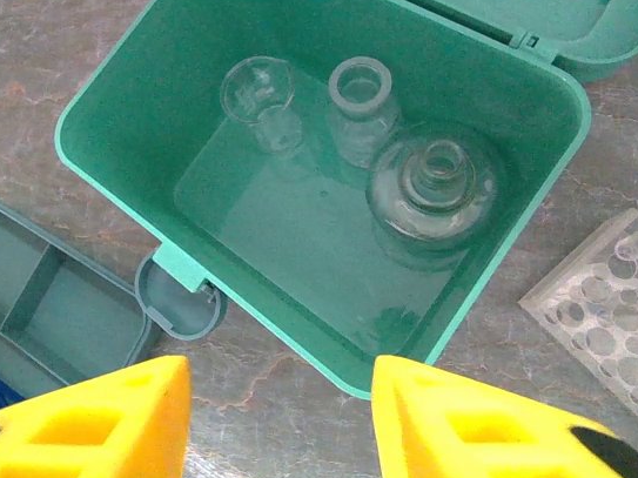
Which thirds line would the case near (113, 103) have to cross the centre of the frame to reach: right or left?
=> right
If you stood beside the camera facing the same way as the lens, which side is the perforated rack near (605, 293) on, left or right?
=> right
